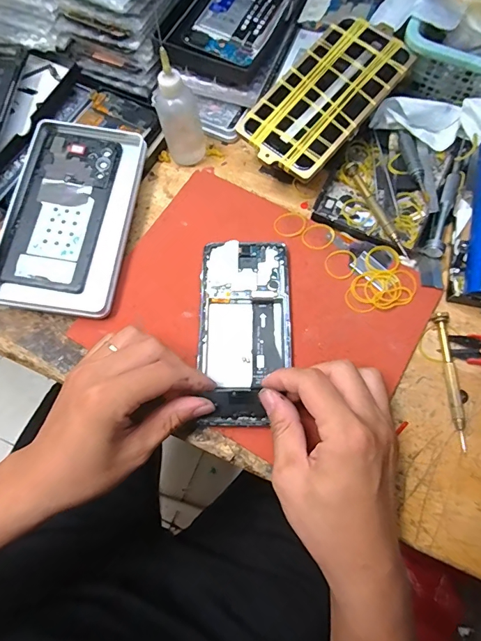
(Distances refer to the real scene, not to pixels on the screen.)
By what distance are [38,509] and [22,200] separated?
258mm

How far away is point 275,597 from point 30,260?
0.398m

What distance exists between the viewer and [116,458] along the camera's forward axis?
27.4 cm

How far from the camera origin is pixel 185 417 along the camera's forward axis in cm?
29.5

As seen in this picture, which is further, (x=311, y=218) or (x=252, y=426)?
(x=311, y=218)

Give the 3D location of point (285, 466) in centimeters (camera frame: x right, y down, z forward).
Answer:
(2.9, 9.3, 26.3)

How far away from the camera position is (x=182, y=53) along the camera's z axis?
38.1 cm

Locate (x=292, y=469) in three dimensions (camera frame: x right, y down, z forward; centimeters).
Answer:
(3.3, 9.4, 25.9)

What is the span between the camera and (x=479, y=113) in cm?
36.9

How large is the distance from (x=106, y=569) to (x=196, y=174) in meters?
0.420

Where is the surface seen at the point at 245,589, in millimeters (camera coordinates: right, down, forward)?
(5, 279, 427)

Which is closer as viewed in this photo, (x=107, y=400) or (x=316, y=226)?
(x=107, y=400)

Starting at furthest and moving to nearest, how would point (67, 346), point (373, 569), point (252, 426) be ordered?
point (67, 346), point (252, 426), point (373, 569)

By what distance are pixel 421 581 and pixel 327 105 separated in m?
0.709

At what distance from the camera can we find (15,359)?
0.350 metres

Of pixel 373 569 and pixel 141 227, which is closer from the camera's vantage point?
pixel 373 569

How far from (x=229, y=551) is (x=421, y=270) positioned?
357 mm

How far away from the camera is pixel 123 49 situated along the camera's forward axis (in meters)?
0.391

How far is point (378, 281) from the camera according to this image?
0.353 meters

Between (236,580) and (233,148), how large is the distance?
1.473 feet

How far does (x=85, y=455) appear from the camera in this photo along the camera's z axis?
0.261 metres

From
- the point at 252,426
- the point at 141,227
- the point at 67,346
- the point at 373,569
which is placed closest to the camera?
the point at 373,569

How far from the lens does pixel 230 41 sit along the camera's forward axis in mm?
382
